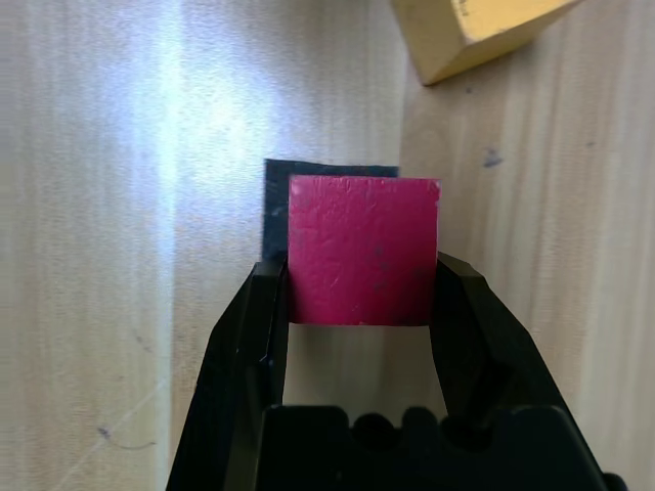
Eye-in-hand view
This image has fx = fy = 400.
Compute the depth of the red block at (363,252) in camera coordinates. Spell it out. one hundred eleven millimetres
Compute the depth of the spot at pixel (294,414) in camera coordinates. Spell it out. sixty-one millimetres
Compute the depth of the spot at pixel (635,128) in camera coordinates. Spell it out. one hundred forty-four millimetres
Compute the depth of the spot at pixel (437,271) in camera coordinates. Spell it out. one hundred fifteen millimetres
